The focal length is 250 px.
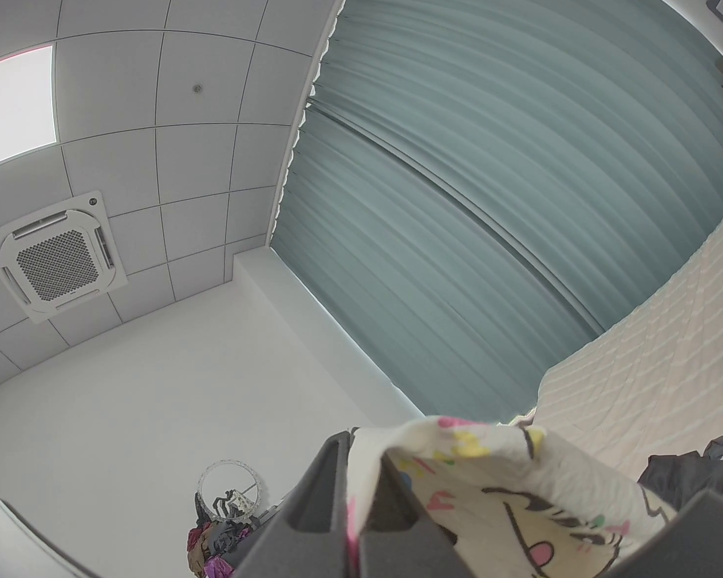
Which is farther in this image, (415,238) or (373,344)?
(373,344)

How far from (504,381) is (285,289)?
83.90 inches

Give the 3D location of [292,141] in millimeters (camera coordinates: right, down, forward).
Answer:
(-603, -1325, 2052)

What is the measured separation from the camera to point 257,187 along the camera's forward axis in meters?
2.184

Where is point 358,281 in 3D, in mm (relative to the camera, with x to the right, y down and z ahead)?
(-28, -61, 2180)

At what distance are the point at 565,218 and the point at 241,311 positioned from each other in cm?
283.2

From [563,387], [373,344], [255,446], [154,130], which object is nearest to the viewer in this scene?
[563,387]

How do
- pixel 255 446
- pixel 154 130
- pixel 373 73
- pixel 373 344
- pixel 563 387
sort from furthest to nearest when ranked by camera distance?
pixel 373 344 → pixel 255 446 → pixel 373 73 → pixel 154 130 → pixel 563 387

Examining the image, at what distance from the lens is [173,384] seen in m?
1.799

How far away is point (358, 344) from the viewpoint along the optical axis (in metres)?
2.432

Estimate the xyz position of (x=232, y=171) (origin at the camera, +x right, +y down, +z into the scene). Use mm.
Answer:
(-1053, -988, 1862)

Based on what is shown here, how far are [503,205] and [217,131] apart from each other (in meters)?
1.945

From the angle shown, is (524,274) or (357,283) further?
(357,283)

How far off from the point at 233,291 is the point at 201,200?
3.816ft

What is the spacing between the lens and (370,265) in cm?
203.7

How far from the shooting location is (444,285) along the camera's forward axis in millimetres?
1698

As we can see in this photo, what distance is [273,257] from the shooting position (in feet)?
9.072

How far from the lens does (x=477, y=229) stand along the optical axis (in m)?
1.430

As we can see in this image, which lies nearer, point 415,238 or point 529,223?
point 529,223

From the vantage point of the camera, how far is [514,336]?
1.491 m

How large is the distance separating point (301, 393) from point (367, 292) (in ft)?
3.689

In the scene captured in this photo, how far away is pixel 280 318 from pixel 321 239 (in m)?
0.840

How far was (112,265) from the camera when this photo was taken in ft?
4.859
